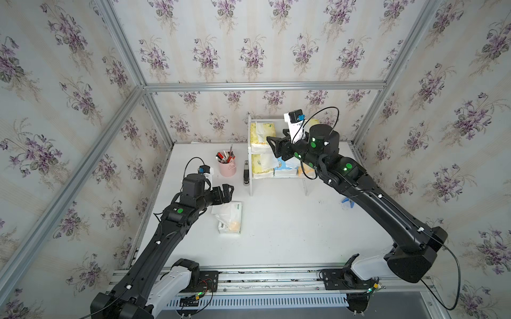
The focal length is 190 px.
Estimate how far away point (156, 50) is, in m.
0.845
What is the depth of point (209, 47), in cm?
85.1
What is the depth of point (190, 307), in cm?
71.1
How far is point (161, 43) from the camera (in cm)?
83.1
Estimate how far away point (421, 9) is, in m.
0.756
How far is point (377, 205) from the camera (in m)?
0.433
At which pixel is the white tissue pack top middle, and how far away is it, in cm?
(228, 214), 87.1 cm
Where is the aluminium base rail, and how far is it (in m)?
(247, 288), 0.734 m
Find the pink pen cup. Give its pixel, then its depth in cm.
(227, 170), 100.9 cm
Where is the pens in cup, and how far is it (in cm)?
(224, 157), 102.2 cm
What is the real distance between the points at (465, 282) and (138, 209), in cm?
129.7
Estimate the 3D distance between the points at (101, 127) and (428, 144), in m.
1.265
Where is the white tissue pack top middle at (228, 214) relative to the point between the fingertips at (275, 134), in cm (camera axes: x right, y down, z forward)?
-18.8, 33.2, 21.9
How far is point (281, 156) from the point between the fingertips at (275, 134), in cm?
10.3
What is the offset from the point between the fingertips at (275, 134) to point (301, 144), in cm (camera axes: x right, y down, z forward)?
6.5, 4.4, -9.8
